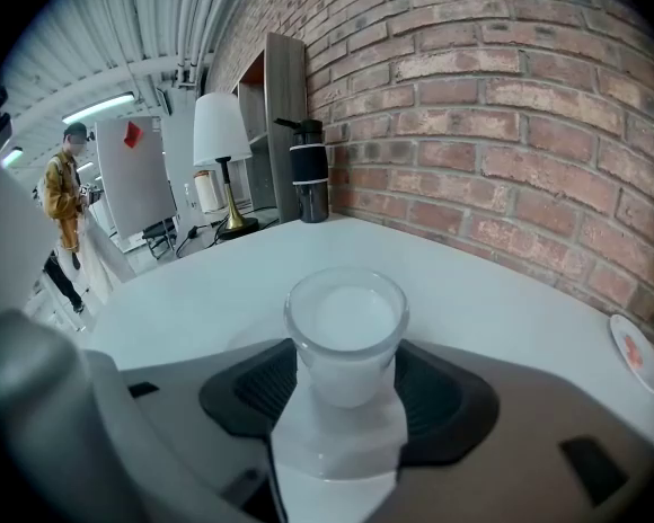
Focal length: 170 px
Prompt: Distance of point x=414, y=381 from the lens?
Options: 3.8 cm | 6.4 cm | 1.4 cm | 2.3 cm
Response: 6.4 cm

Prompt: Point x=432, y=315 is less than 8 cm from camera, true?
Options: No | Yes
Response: No

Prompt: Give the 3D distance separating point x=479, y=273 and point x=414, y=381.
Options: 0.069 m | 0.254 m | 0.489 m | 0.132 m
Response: 0.254 m

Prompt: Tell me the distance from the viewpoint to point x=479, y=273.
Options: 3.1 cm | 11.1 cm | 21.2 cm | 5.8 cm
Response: 21.2 cm

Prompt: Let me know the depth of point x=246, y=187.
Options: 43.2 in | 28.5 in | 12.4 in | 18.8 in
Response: 43.2 in

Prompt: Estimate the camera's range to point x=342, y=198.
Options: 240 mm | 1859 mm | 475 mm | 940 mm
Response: 475 mm

